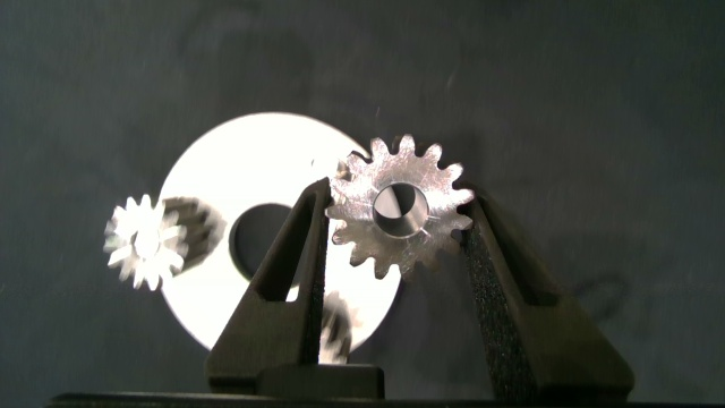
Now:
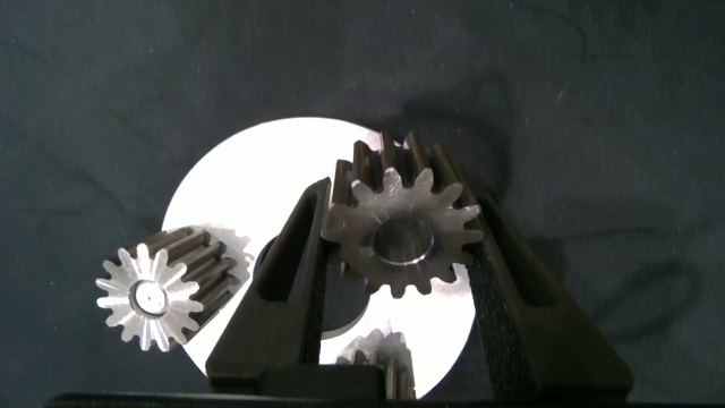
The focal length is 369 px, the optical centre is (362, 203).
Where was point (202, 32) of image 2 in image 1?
[183, 48]
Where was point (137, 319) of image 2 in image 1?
[134, 261]
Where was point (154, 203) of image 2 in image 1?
[147, 184]
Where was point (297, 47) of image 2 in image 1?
[255, 55]
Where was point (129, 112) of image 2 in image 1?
[127, 113]
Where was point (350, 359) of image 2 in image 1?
hidden
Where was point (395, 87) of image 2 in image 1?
[331, 81]
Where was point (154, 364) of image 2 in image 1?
[147, 325]
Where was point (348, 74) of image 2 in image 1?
[295, 73]
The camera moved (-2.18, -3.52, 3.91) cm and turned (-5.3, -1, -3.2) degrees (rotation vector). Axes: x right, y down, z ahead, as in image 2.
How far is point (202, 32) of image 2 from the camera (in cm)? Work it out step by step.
In image 1: (183, 48)
Lens distortion: small
Without the rotation = (183, 48) rotated by (5.3, 1, 3.2) degrees = (193, -3)
Parallax in y = -3 − 32 = -35 px
Pixels from centre = -3 − 203 = -206 px
Depth = (focal length × move down − pixels from centre × move ahead) / parallax = (369 × (-3.52) − (-206) × 3.91) / (-35) = (-1298.88 − (-805.46)) / (-35) = -493.42 / (-35) = 14.1 cm
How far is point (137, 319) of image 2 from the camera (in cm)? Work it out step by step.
In image 1: (134, 261)
Lens distortion: small
Without the rotation = (134, 261) rotated by (5.3, 1, 3.2) degrees = (143, 214)
Parallax in y = 214 − 319 = -105 px
Pixels from centre = 214 − 203 = 11 px
Depth = (focal length × move down − pixels from centre × move ahead) / parallax = (369 × (-3.52) − 11 × 3.91) / (-105) = (-1298.88 − 43.01) / (-105) = -1341.89 / (-105) = 12.8 cm
